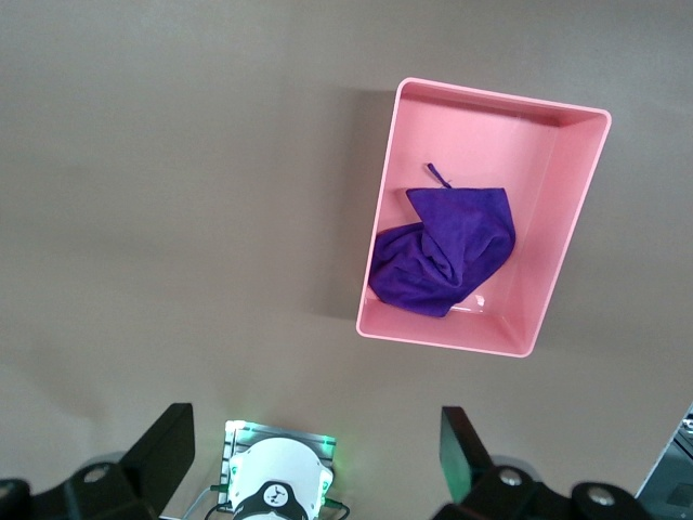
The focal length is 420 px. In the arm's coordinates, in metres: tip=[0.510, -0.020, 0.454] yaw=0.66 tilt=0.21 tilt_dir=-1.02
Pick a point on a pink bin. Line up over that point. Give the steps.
Pink bin: pixel (444, 338)
Spot straight below the gripper: (345, 200)
Gap right in the image ≈ 0.135 m
Gap up in the image ≈ -0.175 m
Image right, in the arm's axes = (cos(yaw), sin(yaw)) = (cos(0.66), sin(0.66)) = (0.790, 0.613)
Image up, in the arm's axes = (-sin(yaw), cos(yaw)) = (-0.613, 0.790)
Move = gap right * image right + gap up * image up = 0.135 * (0.790, 0.613) + (-0.175) * (-0.613, 0.790) = (0.214, -0.055) m
Goal = tip + move = (0.510, -0.020) + (0.214, -0.055) = (0.724, -0.075) m
Length of the move = sqrt(0.214^2 + (-0.055)^2) = 0.221 m
Already lined up (within 0.02 m)? 0.221 >= 0.02, so no
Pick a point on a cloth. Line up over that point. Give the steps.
Cloth: pixel (444, 249)
Spot straight below the gripper: (345, 200)
Gap right in the image ≈ 0.132 m
Gap up in the image ≈ -0.054 m
Image right, in the arm's axes = (cos(yaw), sin(yaw)) = (cos(0.66), sin(0.66)) = (0.790, 0.613)
Image up, in the arm's axes = (-sin(yaw), cos(yaw)) = (-0.613, 0.790)
Move = gap right * image right + gap up * image up = 0.132 * (0.790, 0.613) + (-0.054) * (-0.613, 0.790) = (0.137, 0.038) m
Goal = tip + move = (0.510, -0.020) + (0.137, 0.038) = (0.647, 0.018) m
Length of the move = sqrt(0.137^2 + 0.038^2) = 0.142 m
Already lined up (within 0.02 m)? 0.142 >= 0.02, so no
